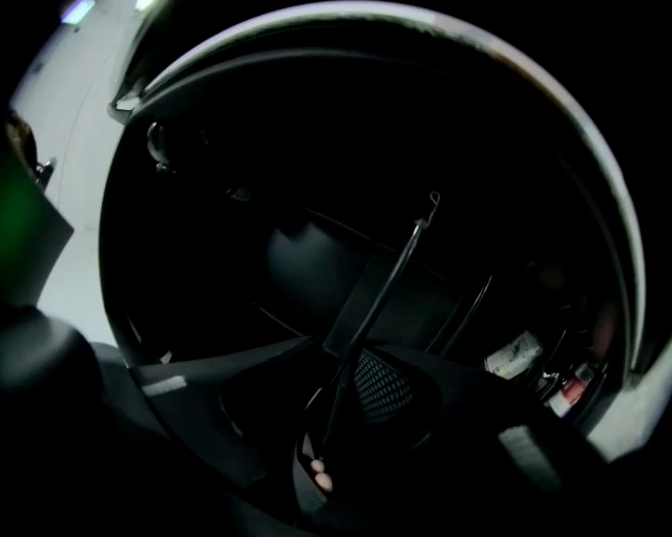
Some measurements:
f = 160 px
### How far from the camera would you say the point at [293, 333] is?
33.6 centimetres.

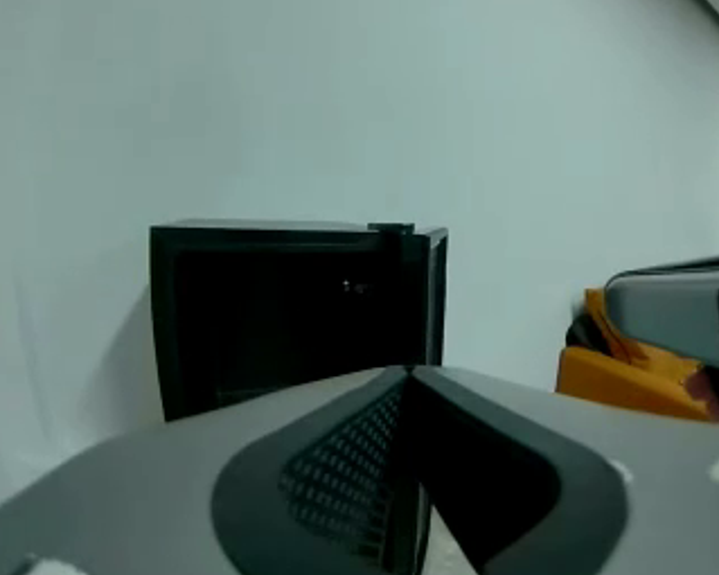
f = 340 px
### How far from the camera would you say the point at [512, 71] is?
83.8 centimetres.

